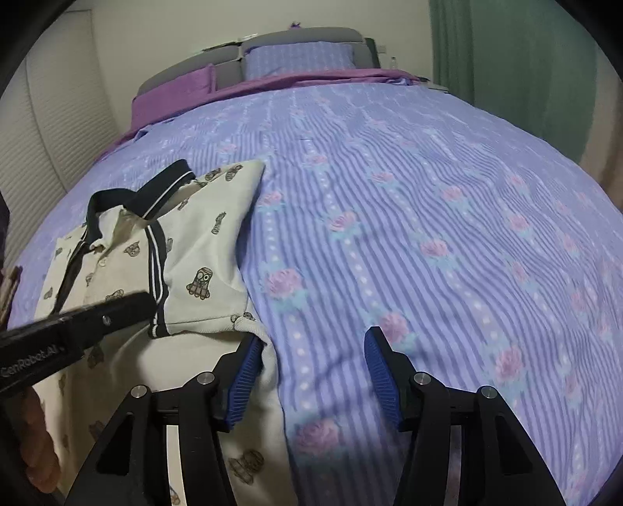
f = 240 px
In the actual world, the bed at (x=427, y=234) is how far from the point at (x=487, y=228)?
Answer: ~2.2 in
What's the depth of the bed at (x=427, y=234) in this frame?
Answer: ~5.9 in
How much farther into the scene does the point at (x=487, y=228) lie than the point at (x=319, y=441)?
Answer: ~2.3 in
Now determine: the point at (x=297, y=194) or the point at (x=291, y=281), which is farther from the camera?
Answer: The point at (x=297, y=194)
